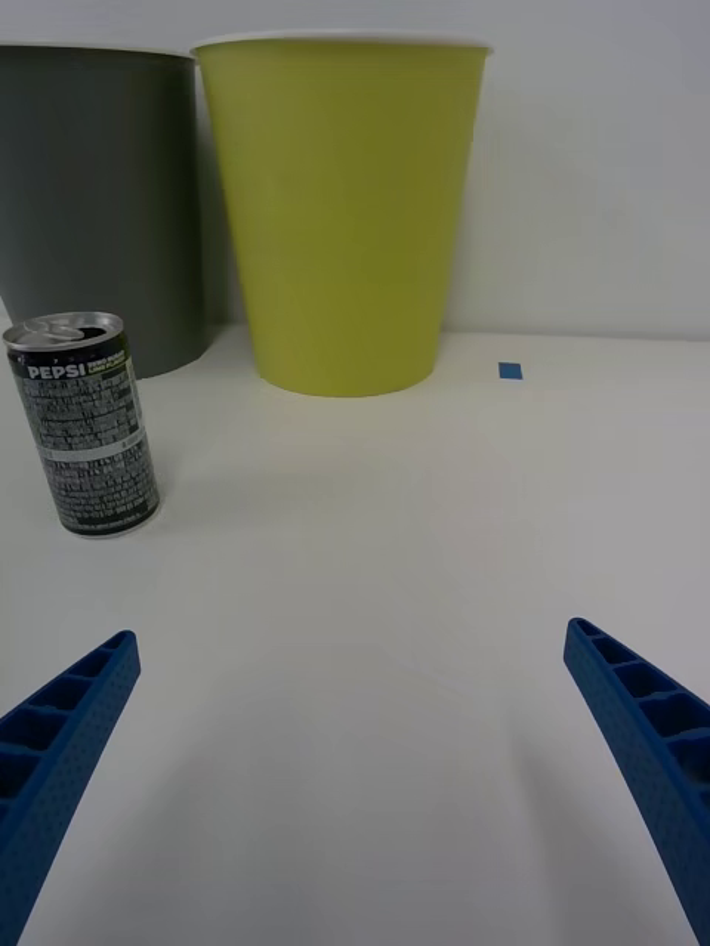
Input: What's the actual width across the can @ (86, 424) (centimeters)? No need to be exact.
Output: The can @ (86, 424): about 5 cm.
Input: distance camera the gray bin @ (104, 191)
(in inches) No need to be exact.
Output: I'd estimate 16 in.
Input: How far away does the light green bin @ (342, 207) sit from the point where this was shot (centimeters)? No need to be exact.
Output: It's roughly 37 cm from the lens.
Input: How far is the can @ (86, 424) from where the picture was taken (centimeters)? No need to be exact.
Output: Its depth is about 27 cm.
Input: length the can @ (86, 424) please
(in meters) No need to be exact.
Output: 0.11 m or so.
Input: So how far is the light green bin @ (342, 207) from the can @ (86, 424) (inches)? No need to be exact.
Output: Just about 9 in.
